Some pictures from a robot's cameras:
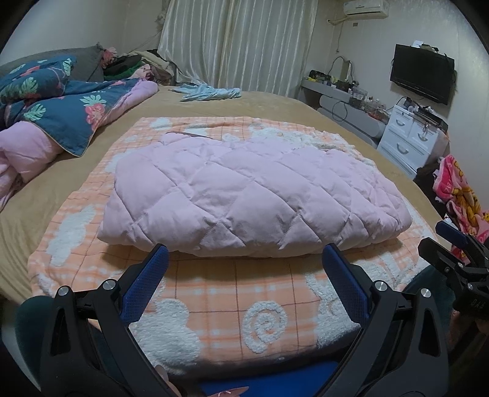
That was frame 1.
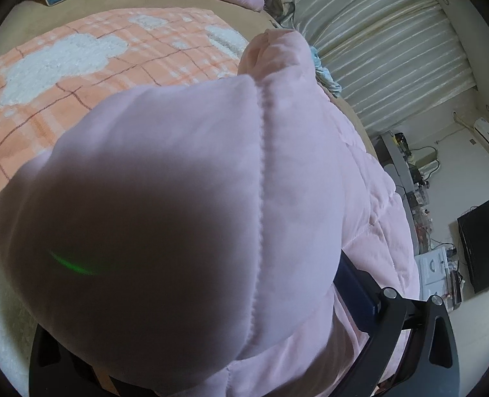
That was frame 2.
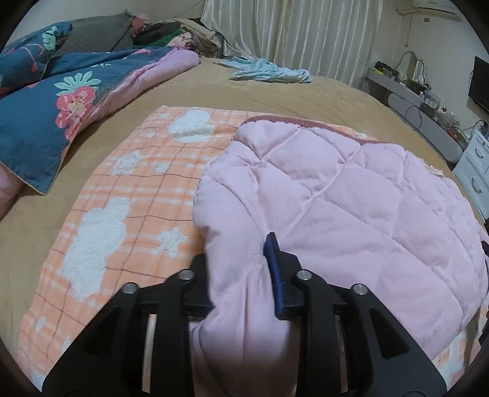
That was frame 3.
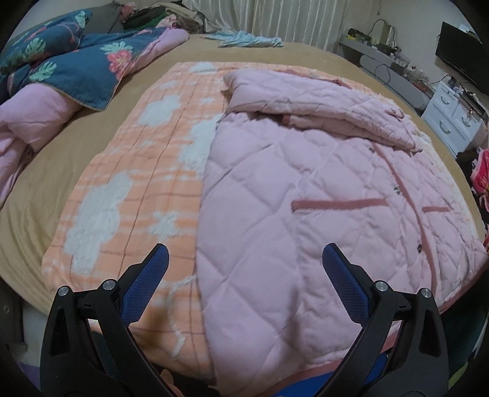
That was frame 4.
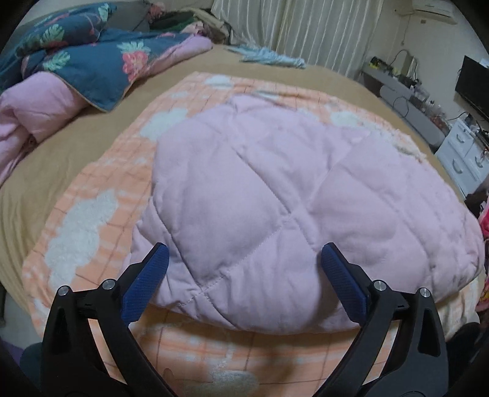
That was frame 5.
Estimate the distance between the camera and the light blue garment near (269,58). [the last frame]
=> 34.6 inches
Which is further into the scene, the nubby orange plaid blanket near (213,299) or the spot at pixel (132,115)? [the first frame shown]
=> the spot at pixel (132,115)
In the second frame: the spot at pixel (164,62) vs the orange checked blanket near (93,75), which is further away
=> the spot at pixel (164,62)
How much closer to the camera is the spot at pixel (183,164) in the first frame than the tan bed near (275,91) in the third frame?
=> 13.5 inches
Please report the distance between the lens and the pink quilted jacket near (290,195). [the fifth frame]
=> 4.9 inches
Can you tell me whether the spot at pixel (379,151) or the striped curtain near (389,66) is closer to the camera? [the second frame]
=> the striped curtain near (389,66)
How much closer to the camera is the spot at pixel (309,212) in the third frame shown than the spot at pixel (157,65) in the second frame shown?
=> 1.1 inches
